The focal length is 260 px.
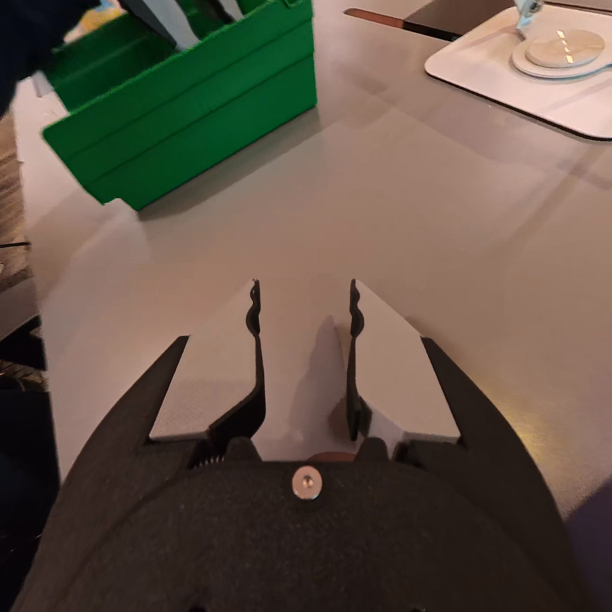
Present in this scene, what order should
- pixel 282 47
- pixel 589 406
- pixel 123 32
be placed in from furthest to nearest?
pixel 123 32 > pixel 282 47 > pixel 589 406

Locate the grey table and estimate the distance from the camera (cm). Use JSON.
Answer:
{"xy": [414, 215], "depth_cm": 22.4}

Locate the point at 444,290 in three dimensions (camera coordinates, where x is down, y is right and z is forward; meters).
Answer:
(-0.011, 0.103, 0.190)

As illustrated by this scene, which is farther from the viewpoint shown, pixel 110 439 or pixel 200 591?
pixel 110 439

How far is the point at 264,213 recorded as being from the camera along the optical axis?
265mm

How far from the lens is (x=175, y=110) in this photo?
25.1cm

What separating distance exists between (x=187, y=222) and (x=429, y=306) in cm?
25.9

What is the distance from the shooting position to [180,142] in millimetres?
276

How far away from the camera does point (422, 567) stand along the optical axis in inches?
1.57

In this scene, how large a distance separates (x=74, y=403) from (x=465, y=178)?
390mm

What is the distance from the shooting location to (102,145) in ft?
0.797

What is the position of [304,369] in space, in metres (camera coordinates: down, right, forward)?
(0.046, -0.001, 0.187)

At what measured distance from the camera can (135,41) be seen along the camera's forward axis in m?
0.336

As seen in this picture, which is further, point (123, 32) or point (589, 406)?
point (123, 32)

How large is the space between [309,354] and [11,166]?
3.554 meters

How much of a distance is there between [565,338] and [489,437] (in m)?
0.154

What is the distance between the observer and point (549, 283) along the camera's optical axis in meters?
0.176

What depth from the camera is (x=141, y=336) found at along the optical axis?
0.231 metres
